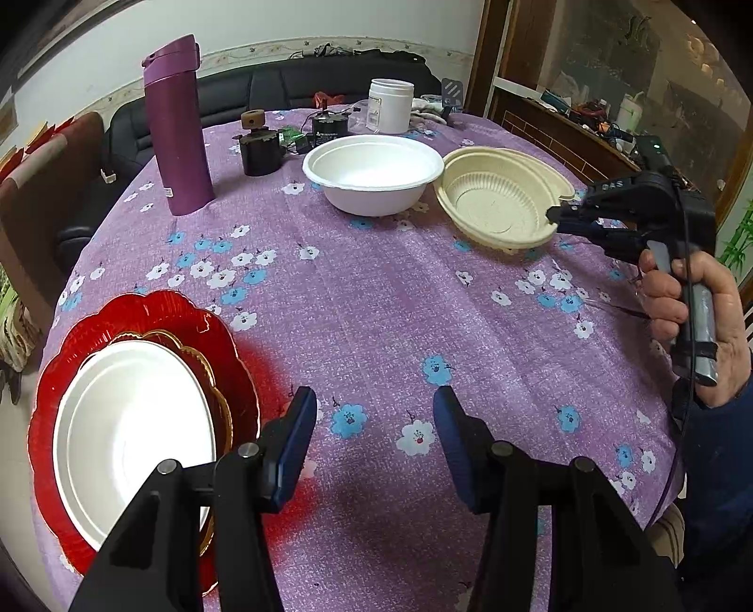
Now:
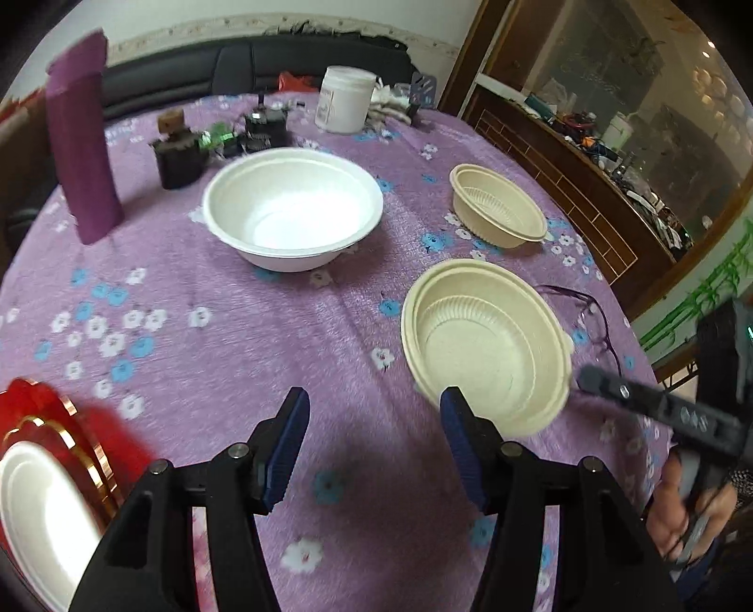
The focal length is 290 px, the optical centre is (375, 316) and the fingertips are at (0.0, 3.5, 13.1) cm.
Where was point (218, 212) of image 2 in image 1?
[317, 173]
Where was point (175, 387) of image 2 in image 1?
[290, 301]
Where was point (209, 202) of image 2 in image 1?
[308, 167]
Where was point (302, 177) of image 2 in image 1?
[376, 154]
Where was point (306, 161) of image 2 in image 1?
[377, 143]
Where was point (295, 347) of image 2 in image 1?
[394, 269]
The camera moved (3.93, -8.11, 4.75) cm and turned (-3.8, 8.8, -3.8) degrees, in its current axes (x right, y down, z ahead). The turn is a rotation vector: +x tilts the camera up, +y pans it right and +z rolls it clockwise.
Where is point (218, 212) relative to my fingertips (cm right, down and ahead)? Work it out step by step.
In image 1: (317, 173)
Lens distortion: large, but it has little effect on this depth
With the camera's turn undone = (317, 173) rotated by (3.8, -8.8, 3.8) degrees = (277, 136)
Shift in y = 136 − 212 = -76 px
Pixels from centre = 136 − 316 = -180 px
Depth = (focal length × move down − pixels from centre × move ahead) / shift = (290 × (-8.11) − (-180) × 4.75) / (-76) = (-2351.9 − (-855)) / (-76) = -1496.9 / (-76) = 19.7 cm
Right of the camera ≈ -12.6 cm
Down from the camera ≈ -8.4 cm
Offset = (right, down, depth) − fingertips = (-12.6, -8.4, 19.7) − (0.0, 3.5, 13.1) = (-12.6, -11.9, 6.6) cm
Between the fingers? no
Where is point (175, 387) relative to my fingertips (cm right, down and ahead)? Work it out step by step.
In image 1: (290, 301)
Lens distortion: too large to triangulate
Depth ≈ 16.2 cm
Right of the camera ≈ -13.9 cm
Down from the camera ≈ 4.9 cm
Offset = (right, down, depth) − fingertips = (-13.9, 4.9, 16.2) − (0.0, 3.5, 13.1) = (-13.9, 1.4, 3.1) cm
Between the fingers? no
